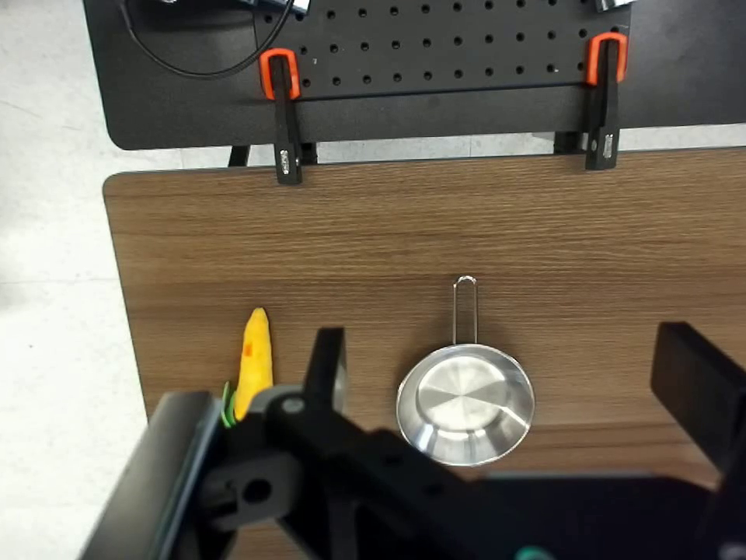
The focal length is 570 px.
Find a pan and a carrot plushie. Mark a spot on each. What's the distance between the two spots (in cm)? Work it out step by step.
Pan: at (465, 401), depth: about 58.1 cm
Carrot plushie: at (255, 362), depth: about 52.0 cm
Offset across the image: about 20.4 cm
Depth offset = 58.1 - 52.0 = 6.1 cm
Distance = sqrt(offset across the image^2 + depth offset^2) = sqrt(20.4^2 + 6.1^2) = 21.3 cm
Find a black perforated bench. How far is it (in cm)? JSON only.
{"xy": [434, 47], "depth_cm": 45.5}
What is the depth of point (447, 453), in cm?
58.9
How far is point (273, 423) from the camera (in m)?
0.111
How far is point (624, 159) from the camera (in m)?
0.498
